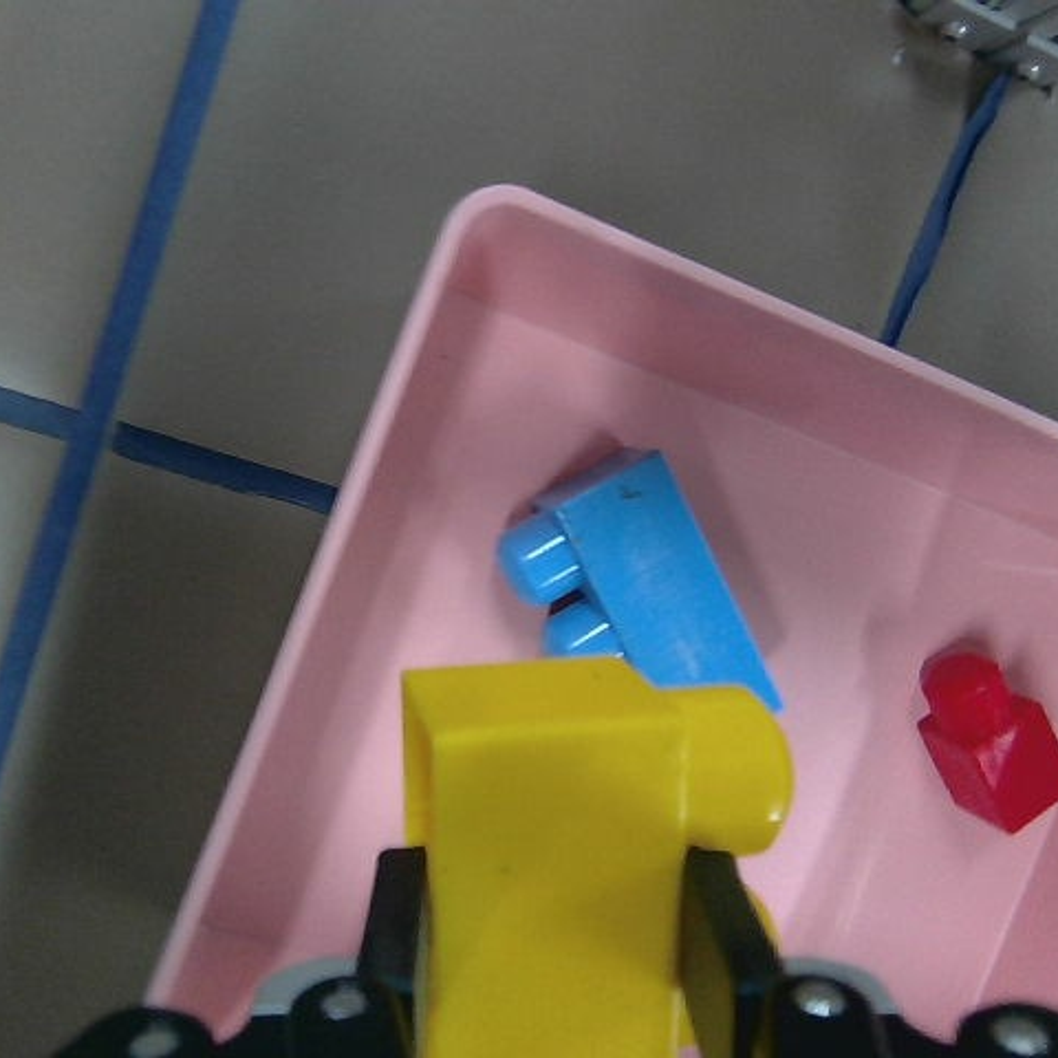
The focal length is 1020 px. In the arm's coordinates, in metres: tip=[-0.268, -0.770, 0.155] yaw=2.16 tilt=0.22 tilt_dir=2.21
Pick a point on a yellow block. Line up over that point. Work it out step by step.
Yellow block: at (563, 781)
Spot straight below the gripper: (412, 658)
Gap right in the picture ≈ -0.003 m
Gap up in the picture ≈ 0.022 m (measured parallel to the ground, though from here the point appears below the landing spot)
Picture right, in the arm's axes = (cos(yaw), sin(yaw)) = (cos(2.16), sin(2.16)) = (-0.556, 0.831)
Picture up, in the arm's axes = (-sin(yaw), cos(yaw)) = (-0.831, -0.556)
Move = gap right · picture right + gap up · picture up = -0.003 · (-0.556, 0.831) + 0.022 · (-0.831, -0.556) = (-0.017, -0.015) m
New position = tip + move = (-0.268, -0.770) + (-0.017, -0.015) = (-0.285, -0.785) m
Length of the move = √((-0.017)² + (-0.015)²) = 0.023 m
Already lined up (within 0.02 m)? 0.023 ≥ 0.02, so no
